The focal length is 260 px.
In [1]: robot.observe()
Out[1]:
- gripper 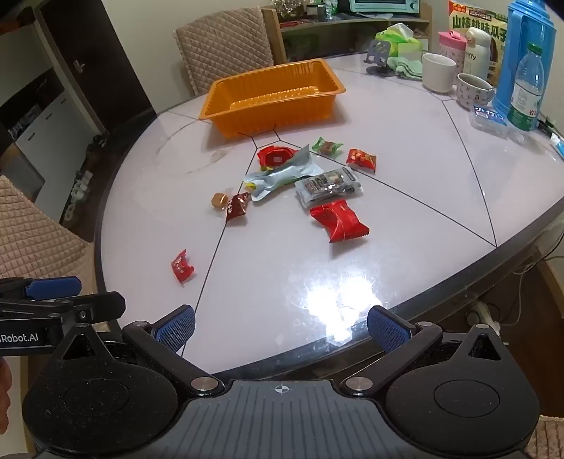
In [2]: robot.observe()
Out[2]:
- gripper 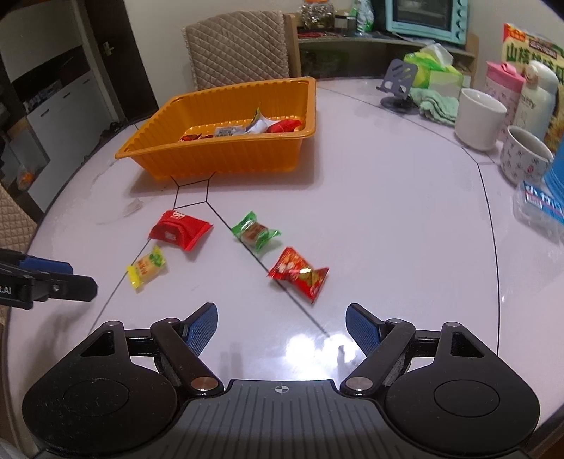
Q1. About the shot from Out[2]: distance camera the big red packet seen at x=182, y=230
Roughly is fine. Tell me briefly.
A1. Maybe 25 cm.

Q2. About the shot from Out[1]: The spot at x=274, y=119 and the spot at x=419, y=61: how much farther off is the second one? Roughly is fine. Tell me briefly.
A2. Approximately 9 cm.

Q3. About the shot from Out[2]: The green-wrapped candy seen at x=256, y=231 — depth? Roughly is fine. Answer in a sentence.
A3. The camera is 25 cm from the green-wrapped candy seen at x=256, y=231.

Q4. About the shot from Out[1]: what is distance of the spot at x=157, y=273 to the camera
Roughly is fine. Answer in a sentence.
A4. The camera is 35 cm from the spot at x=157, y=273.

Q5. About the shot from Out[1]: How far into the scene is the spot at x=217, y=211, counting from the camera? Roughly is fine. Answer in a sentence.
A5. The spot at x=217, y=211 sits about 39 cm away.

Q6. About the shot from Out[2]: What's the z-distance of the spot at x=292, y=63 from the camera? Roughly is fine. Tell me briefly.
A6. Around 92 cm.

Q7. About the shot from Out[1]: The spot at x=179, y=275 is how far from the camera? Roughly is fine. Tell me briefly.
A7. Looks like 32 cm.

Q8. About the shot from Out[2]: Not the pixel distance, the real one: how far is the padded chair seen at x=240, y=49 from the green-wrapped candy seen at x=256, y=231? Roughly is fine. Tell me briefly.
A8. Roughly 106 cm in a straight line.

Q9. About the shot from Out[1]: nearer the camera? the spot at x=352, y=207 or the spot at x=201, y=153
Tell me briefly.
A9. The spot at x=352, y=207, it seems.

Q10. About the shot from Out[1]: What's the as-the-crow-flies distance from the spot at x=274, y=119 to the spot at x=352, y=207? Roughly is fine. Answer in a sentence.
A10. I get 25 cm.

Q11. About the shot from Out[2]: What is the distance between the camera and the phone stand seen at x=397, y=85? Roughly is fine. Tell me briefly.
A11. 39 cm from the camera.

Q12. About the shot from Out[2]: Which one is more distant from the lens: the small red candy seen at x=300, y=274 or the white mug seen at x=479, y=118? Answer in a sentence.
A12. That's the white mug.

